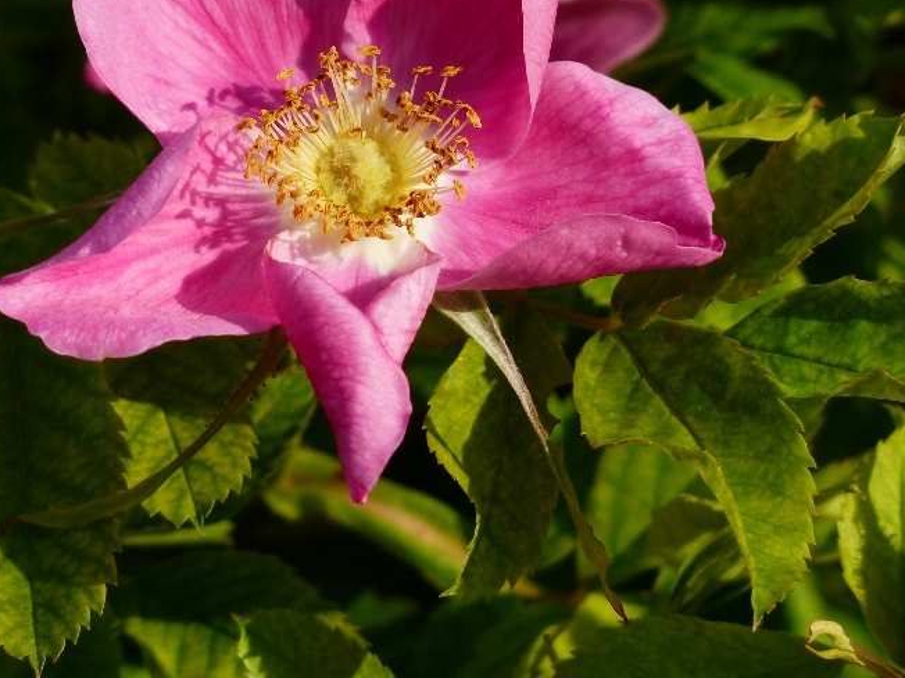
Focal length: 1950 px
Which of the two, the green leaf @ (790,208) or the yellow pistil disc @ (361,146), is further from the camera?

yellow pistil disc

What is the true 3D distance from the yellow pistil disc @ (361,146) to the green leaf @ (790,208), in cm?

3.7

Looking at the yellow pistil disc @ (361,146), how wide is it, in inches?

0.7

